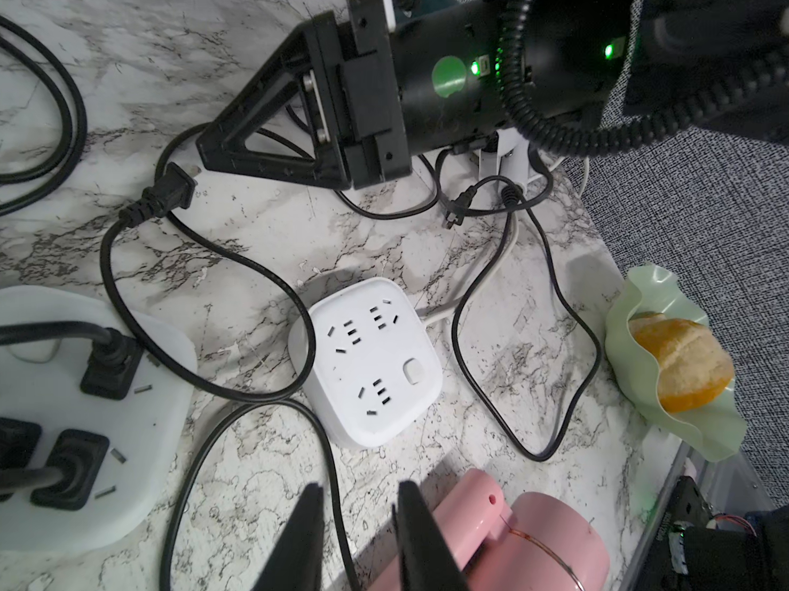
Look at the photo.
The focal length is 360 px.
If the pink blow dryer is handed over to where the white socket block at pixel column 373, row 383 sits, which way does it travel in the image, left or right?
=> left
A crop window starts centred on the image; to move it farther from the pink blow dryer, should it slide left or right?
=> left
Would a left-to-right scan of this photo reach the white socket block at pixel column 373, row 383 before the black plug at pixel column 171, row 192?
=> no
Which direction, left or right, would you tug the black plug to get it farther from the middle of the image?
=> left
Which of the pink blow dryer or the black plug would a wiper moving downward from the image's top border reach sooner?
=> the black plug
